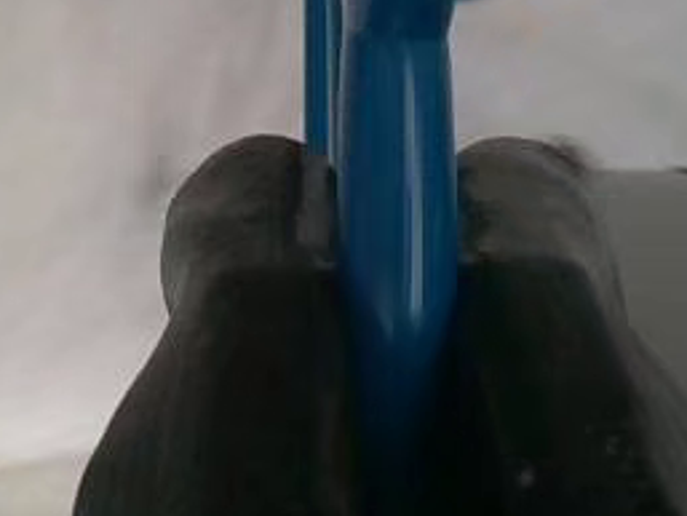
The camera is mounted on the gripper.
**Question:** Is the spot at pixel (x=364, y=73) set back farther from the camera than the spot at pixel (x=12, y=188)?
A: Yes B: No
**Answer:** B

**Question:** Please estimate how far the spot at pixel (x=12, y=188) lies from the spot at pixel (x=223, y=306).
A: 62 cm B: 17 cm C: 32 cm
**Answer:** A

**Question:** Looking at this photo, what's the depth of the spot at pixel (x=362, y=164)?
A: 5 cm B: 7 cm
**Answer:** B

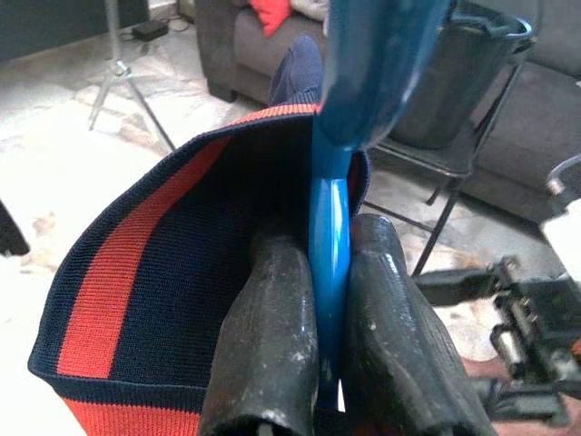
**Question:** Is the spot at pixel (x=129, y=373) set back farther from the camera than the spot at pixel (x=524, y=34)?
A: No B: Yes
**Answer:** A

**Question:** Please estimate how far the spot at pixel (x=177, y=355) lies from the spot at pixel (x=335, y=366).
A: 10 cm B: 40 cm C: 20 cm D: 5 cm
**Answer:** D

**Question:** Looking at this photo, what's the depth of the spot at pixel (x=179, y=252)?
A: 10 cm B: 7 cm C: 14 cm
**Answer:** A

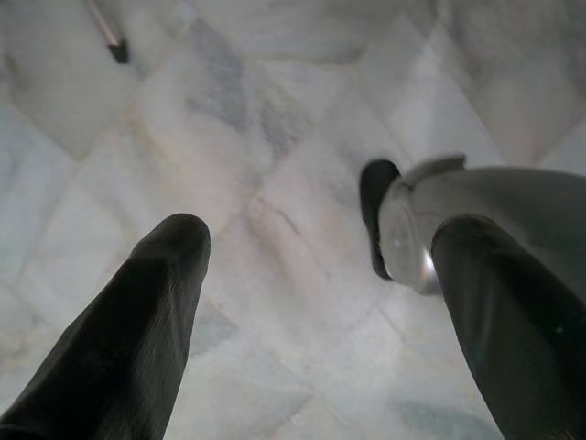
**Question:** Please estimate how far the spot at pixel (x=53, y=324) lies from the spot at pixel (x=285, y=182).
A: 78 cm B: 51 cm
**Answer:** B

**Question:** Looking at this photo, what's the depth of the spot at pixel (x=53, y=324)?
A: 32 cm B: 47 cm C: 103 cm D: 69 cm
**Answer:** D

